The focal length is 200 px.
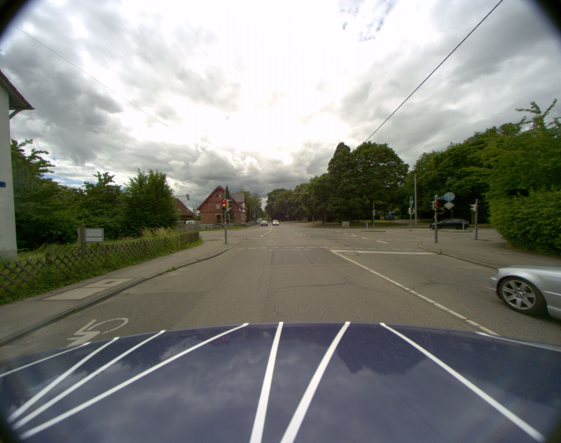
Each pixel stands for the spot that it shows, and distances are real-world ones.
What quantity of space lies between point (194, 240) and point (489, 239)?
22724mm

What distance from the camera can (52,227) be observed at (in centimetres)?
1433

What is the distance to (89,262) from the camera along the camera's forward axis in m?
5.93

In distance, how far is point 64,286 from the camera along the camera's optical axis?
517 cm

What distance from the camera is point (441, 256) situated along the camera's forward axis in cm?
901

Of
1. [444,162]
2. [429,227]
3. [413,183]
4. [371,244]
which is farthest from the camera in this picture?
[413,183]

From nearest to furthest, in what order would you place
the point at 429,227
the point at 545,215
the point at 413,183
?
the point at 545,215 < the point at 429,227 < the point at 413,183

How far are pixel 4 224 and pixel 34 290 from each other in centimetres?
654

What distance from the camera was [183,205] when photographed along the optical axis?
67.9m

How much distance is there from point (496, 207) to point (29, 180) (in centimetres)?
2982

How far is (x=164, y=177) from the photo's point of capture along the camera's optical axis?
20598mm

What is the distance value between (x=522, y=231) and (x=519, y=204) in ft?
4.33

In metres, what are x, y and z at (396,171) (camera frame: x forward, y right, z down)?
(39.22, 22.90, -10.34)

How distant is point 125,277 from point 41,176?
18480 mm

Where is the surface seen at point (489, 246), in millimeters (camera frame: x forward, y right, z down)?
(11324, 11918, 1327)

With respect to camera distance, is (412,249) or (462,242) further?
(462,242)

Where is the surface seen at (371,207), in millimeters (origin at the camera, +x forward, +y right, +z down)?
(40502, 18427, -3369)

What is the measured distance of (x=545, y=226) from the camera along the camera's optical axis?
809 cm

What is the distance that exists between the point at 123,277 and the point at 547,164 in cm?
1839

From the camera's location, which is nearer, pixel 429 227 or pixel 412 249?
pixel 412 249

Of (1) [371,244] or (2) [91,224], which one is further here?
(2) [91,224]

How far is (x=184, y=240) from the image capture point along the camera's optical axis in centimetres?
1180

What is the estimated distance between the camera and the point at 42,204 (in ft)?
46.2
